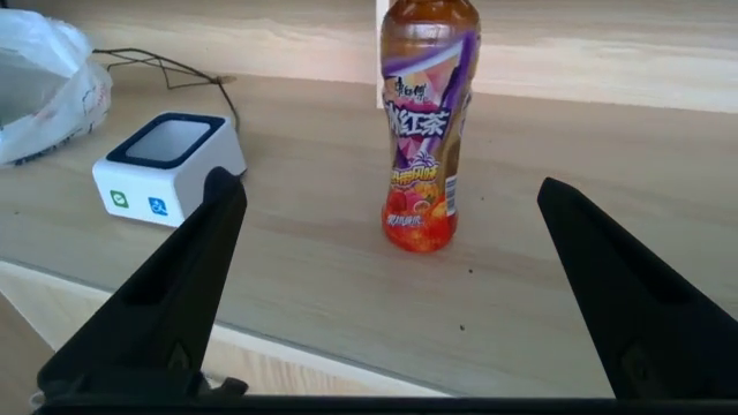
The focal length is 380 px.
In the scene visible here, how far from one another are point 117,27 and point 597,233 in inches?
37.76

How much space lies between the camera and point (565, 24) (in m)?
0.500

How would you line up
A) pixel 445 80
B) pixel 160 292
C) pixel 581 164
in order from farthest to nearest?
pixel 581 164 > pixel 445 80 > pixel 160 292

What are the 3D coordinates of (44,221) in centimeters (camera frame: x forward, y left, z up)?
(38.1, 32.9, -1.6)

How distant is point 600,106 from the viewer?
531 mm

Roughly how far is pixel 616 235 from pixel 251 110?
573 mm

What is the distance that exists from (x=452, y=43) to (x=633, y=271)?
0.562 ft

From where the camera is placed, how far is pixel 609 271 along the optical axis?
0.292ft

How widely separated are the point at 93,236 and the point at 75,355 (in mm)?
365

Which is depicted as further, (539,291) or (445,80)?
(539,291)

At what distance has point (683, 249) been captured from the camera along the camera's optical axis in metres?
0.315

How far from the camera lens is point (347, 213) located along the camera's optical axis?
14.54 inches

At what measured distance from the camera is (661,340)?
73 millimetres

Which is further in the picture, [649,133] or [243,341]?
[649,133]

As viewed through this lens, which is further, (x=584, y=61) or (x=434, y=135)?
(x=584, y=61)

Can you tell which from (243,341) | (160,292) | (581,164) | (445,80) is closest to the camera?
(160,292)

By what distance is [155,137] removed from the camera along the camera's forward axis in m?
0.381

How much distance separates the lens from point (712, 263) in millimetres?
301

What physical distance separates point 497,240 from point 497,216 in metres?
0.033

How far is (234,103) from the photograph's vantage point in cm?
61.8

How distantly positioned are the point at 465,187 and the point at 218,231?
32.8 cm

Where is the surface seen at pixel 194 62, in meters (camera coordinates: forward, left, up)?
(0.759, 0.351, 0.288)

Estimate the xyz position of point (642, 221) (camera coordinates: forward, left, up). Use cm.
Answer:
(34.4, -25.0, -1.4)
